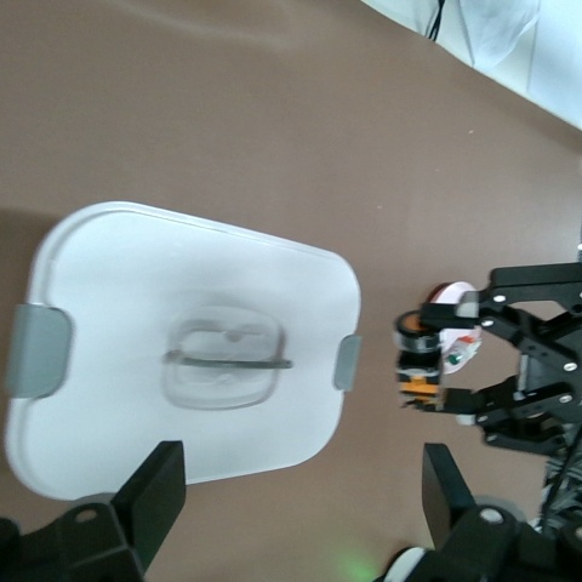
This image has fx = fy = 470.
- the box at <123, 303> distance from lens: 0.362 m
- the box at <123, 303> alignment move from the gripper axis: 0.152 m left and 0.039 m up
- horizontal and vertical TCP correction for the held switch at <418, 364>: 0.070 m right and 0.001 m up
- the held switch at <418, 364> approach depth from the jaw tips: 0.163 m
